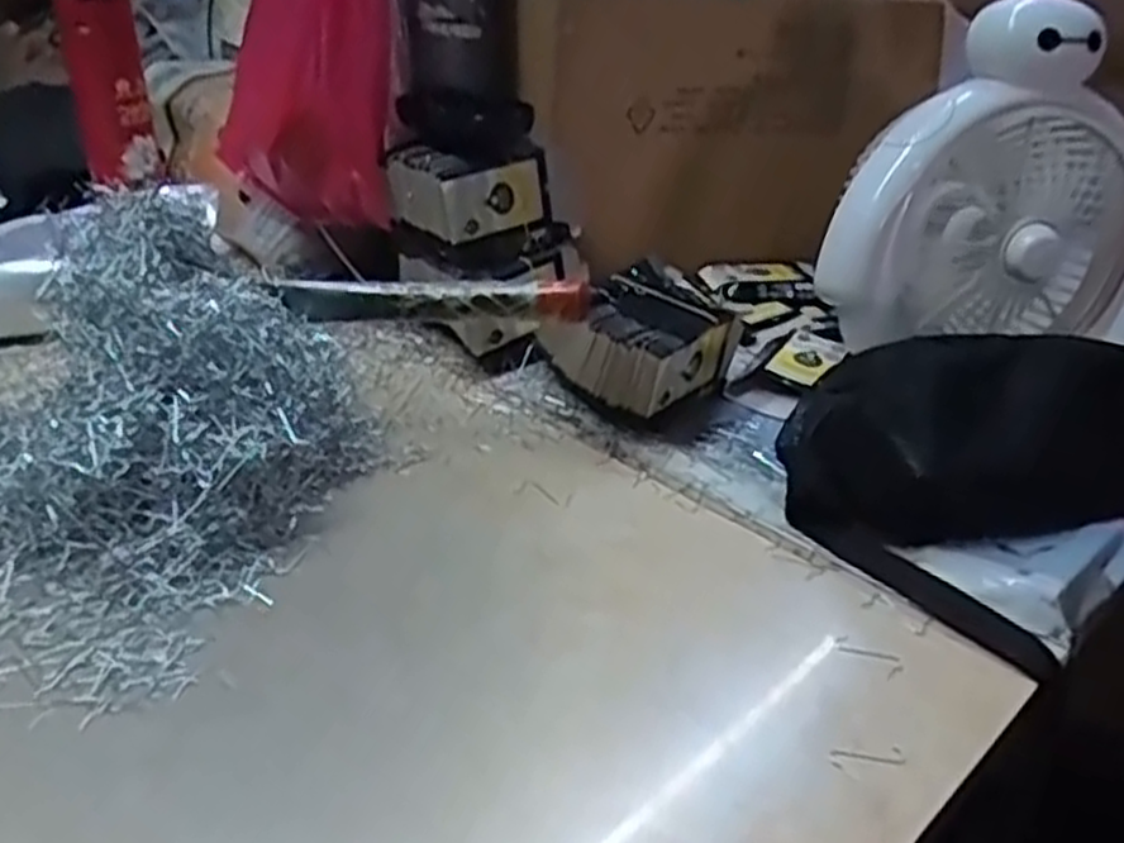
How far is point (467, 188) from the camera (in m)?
0.720
